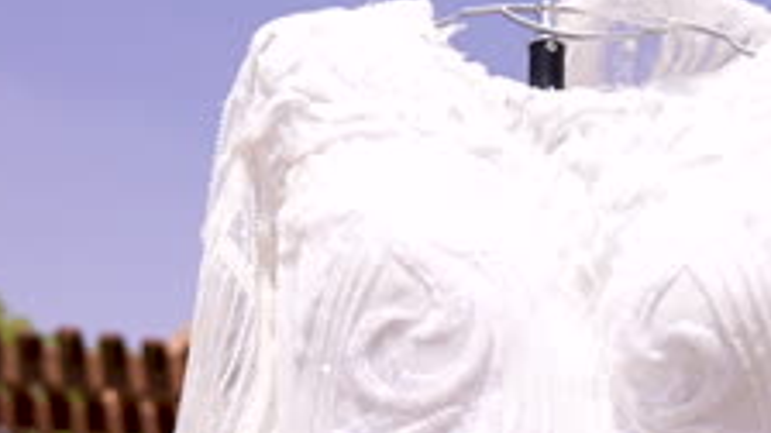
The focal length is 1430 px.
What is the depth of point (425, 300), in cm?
68.2
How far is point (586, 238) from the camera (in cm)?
72.2
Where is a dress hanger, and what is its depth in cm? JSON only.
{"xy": [586, 36], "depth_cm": 82.6}
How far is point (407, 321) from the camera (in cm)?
68.1
